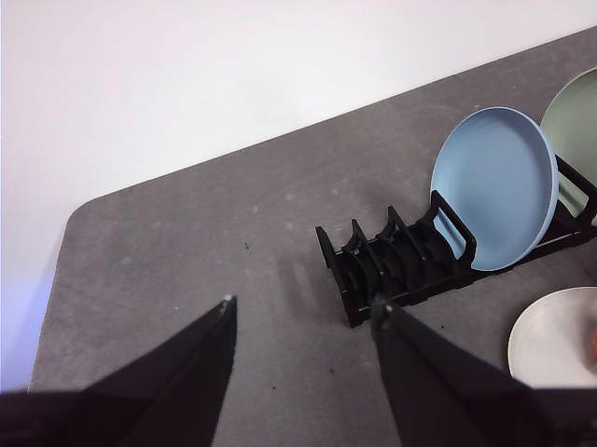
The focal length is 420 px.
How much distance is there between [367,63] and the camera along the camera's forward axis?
0.837 metres

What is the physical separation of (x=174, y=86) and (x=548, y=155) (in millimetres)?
617

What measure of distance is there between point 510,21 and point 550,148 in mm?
538

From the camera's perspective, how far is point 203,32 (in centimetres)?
72.4

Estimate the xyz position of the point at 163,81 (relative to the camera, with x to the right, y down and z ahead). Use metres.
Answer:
(-0.254, -0.256, 0.761)

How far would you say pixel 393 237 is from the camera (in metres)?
0.602

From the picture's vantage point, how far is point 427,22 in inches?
31.83

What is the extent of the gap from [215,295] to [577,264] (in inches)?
19.28

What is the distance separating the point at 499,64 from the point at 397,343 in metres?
0.928

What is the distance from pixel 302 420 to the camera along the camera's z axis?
48.0 centimetres

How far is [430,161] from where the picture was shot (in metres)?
0.730

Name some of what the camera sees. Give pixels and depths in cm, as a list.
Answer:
- rack [401,265]: 57.3 cm
- blue plate [494,186]: 53.7 cm
- sage-green plate [574,112]: 56.9 cm

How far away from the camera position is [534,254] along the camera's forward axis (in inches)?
21.71

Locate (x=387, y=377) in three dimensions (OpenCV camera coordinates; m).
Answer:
(0.022, 0.042, 0.115)

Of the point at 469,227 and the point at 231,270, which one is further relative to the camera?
the point at 231,270

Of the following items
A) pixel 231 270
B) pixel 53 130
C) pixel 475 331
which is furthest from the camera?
pixel 53 130

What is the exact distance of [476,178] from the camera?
569 millimetres

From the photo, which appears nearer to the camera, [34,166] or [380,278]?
[380,278]
